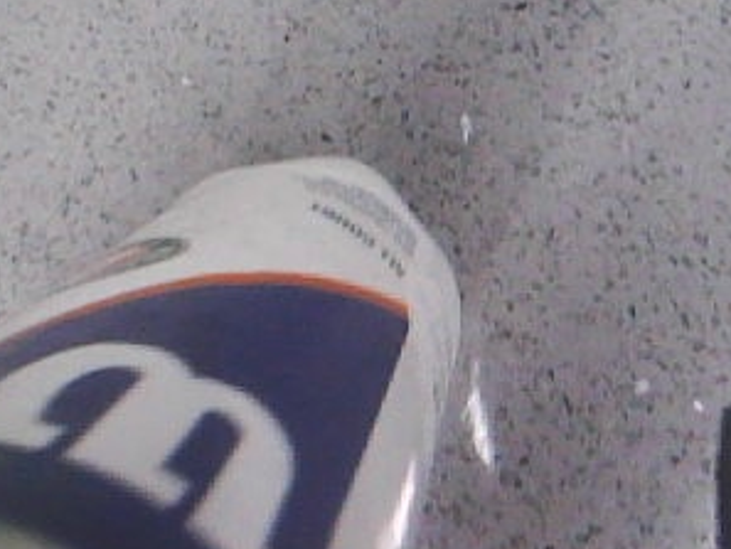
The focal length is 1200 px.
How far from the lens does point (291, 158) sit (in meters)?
0.315

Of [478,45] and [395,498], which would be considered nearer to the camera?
[395,498]

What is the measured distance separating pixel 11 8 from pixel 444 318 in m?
0.166

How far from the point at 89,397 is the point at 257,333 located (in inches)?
1.21

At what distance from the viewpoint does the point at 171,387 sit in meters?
0.118

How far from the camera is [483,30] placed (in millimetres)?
310

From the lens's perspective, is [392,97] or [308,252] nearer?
[308,252]

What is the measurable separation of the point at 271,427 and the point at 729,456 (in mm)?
44

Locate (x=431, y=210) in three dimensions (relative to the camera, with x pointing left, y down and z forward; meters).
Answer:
(-0.017, -0.016, 0.306)

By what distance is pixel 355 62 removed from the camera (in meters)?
0.316

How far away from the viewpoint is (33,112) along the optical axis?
332mm

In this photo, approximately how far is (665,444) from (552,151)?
3.01 inches

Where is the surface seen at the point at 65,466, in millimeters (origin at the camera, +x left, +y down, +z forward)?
(25, 16, 101)

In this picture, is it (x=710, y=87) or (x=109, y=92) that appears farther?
(x=109, y=92)

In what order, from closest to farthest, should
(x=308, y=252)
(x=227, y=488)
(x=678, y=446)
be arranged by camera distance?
(x=227, y=488), (x=308, y=252), (x=678, y=446)

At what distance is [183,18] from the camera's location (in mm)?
327

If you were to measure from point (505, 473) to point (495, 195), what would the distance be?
69mm

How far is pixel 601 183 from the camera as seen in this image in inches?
11.77

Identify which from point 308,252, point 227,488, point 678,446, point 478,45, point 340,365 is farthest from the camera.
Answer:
point 478,45

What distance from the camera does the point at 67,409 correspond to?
0.109 meters

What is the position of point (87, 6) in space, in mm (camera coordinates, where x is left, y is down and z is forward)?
(77, -74, 333)

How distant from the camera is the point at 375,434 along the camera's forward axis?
142mm

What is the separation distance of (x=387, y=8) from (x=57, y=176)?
100 millimetres
